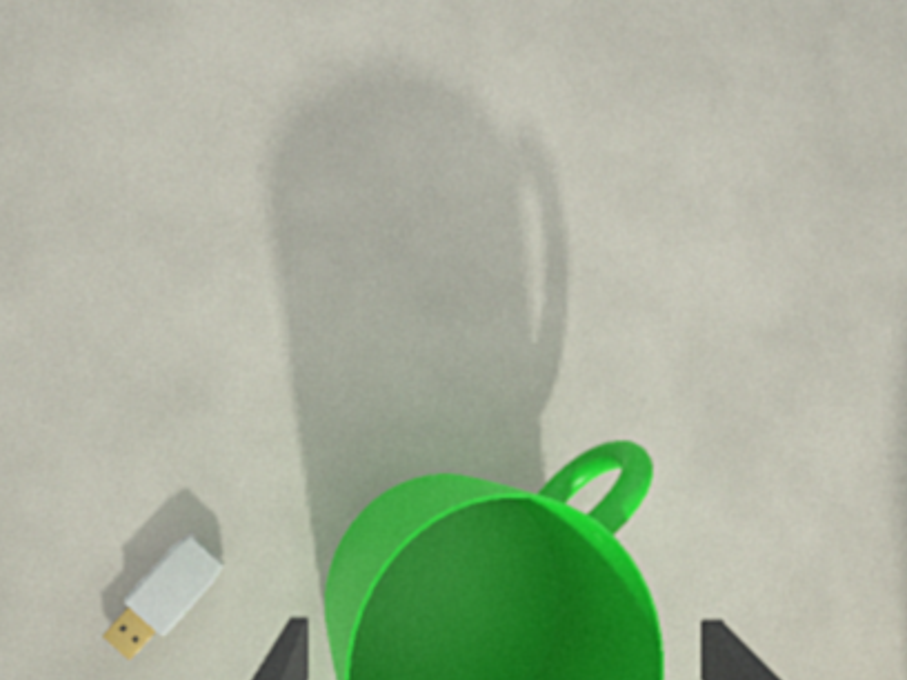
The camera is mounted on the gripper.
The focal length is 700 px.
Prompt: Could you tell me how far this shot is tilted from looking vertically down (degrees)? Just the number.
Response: 16

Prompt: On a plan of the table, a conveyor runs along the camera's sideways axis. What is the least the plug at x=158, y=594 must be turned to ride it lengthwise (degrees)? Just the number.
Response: 48

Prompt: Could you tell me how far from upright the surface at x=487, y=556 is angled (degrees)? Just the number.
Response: 90

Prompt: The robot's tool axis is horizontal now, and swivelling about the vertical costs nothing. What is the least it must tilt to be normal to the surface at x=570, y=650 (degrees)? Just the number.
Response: 1

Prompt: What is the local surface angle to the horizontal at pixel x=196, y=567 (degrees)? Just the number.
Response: 3

